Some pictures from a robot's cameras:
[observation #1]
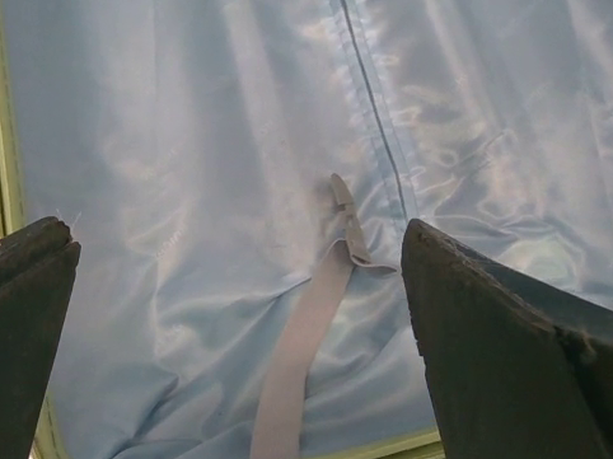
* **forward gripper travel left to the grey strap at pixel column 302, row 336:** 4cm.
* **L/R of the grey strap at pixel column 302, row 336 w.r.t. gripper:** Right.
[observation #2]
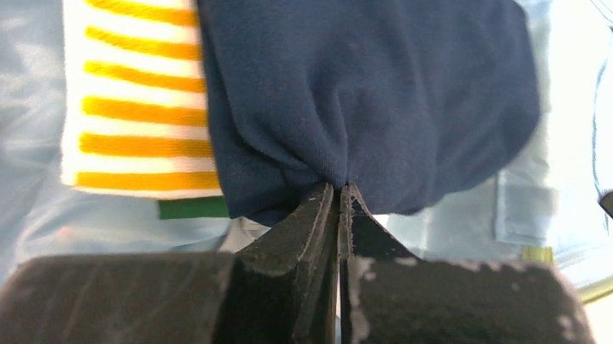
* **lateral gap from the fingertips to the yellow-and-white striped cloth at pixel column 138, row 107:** Left: 9cm.
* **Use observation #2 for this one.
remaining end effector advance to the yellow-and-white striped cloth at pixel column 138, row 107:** 4cm.
